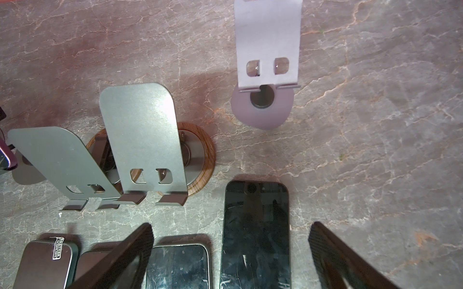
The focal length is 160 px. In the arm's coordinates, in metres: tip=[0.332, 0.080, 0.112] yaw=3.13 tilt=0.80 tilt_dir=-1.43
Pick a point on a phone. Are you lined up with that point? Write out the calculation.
Phone: pixel (256, 211)
Going straight down, the gripper lands at: (239, 216)
Offset right in the picture ≈ 0.019 m
Offset up in the picture ≈ 0.005 m
Picture right, in the arm's axes = (cos(yaw), sin(yaw)) = (cos(3.13), sin(3.13)) = (-1.000, 0.012)
Picture up, in the arm's axes = (-sin(yaw), cos(yaw)) = (-0.012, -1.000)
Move = offset right · picture right + offset up · picture up = 0.019 · (-1.000, 0.012) + 0.005 · (-0.012, -1.000) = (-0.019, -0.005) m
New position = tip + move = (0.332, 0.080) + (-0.019, -0.005) = (0.313, 0.075) m
Distance to move = √((-0.019)² + (-0.005)²) = 0.01965 m
Lined up (within 0.02 m)? 0.01965 < 0.02, so yes
